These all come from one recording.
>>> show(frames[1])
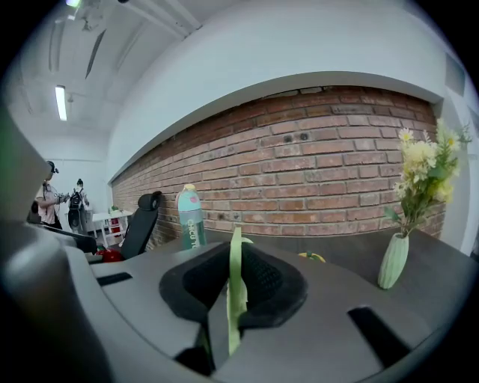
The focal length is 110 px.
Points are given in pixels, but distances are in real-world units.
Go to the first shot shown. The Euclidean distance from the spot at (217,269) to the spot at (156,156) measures 117.2 centimetres.
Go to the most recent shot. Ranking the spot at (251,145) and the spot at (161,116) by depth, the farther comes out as the spot at (161,116).
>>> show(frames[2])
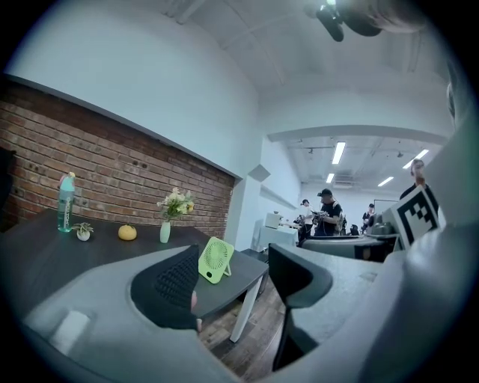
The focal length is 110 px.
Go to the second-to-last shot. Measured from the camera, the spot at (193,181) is 70.8 centimetres away.
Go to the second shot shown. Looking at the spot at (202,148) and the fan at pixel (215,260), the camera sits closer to the fan at pixel (215,260).
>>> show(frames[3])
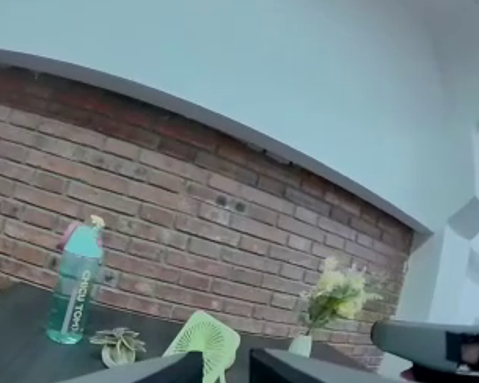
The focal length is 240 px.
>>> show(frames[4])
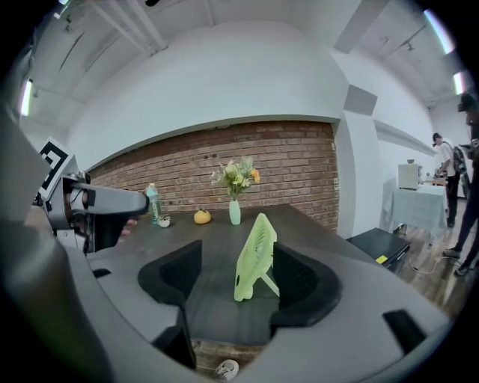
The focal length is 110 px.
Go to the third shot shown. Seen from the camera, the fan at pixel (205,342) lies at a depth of 36.3 centimetres.
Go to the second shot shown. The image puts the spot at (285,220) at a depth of 390.0 centimetres.
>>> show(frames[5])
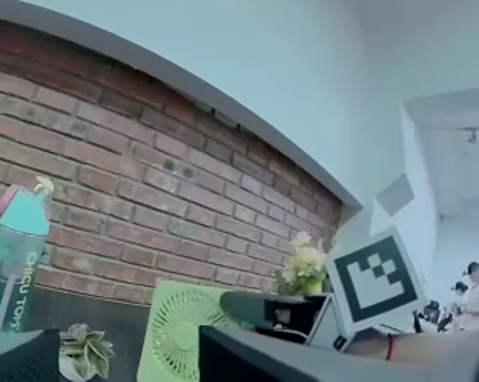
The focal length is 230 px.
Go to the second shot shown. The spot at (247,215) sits 150.1 centimetres from the camera.
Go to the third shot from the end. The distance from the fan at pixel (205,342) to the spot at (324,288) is 30.1 centimetres.
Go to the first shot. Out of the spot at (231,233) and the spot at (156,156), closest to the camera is the spot at (231,233).
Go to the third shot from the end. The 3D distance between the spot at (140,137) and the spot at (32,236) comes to 47.6 centimetres.
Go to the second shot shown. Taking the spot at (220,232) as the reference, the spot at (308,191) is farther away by 383.4 centimetres.
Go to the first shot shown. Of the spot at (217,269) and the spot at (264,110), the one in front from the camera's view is the spot at (217,269).
